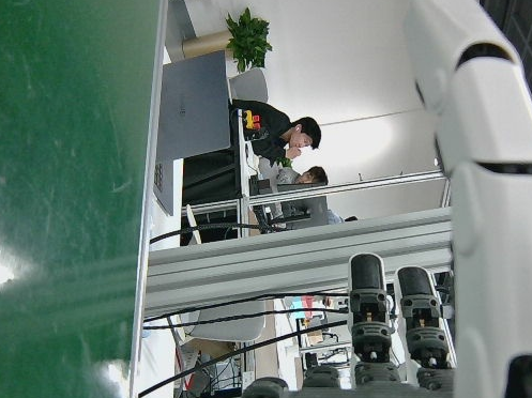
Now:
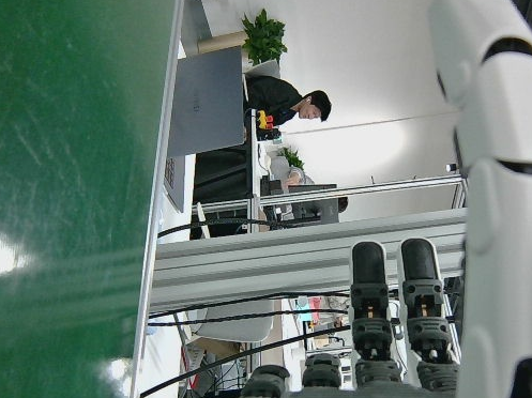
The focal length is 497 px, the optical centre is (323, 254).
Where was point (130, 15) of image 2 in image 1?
[116, 40]
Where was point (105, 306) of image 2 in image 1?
[104, 314]
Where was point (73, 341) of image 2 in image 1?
[76, 347]
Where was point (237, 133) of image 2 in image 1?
[223, 137]
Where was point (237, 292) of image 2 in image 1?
[226, 295]
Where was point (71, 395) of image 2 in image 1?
[76, 395]
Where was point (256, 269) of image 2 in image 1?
[244, 272]
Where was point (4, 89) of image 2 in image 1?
[9, 126]
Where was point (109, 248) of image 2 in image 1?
[105, 261]
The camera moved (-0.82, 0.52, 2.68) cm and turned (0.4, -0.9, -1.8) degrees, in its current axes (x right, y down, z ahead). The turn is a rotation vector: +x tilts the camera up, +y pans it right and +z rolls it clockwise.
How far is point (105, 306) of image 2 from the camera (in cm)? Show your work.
Same point in image 1: (104, 314)
Lens distortion: small
Corrected for the turn = (104, 314) rotated by (-0.4, 0.9, 1.8) degrees = (111, 310)
Disparity in x = 111 - 105 = 6 px, too small to triangulate
Depth by eye ≈ 25.3 cm
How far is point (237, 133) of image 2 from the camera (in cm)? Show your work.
Same point in image 1: (223, 137)
Lens distortion: small
Corrected for the turn = (223, 137) rotated by (-0.4, 0.9, 1.8) degrees = (235, 138)
Disparity in y = 138 - 133 = 5 px, too small to triangulate
Depth by eye ≈ 109.1 cm
